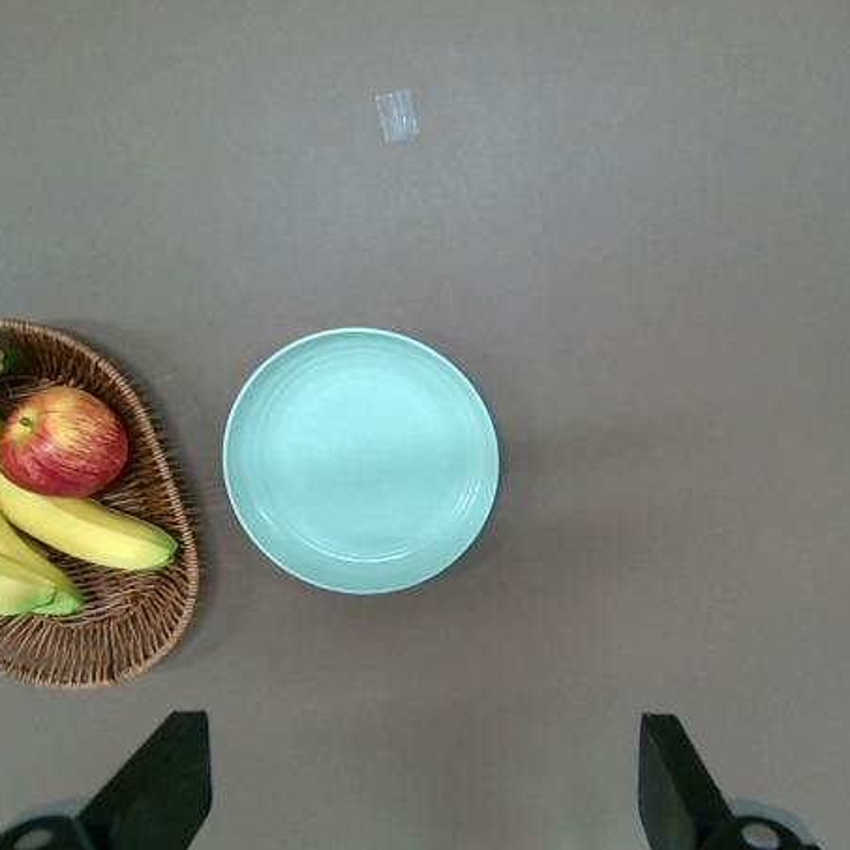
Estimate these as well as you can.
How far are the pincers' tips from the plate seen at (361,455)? 392 mm.
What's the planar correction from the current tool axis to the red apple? Left by 254 mm; up by 42 mm.
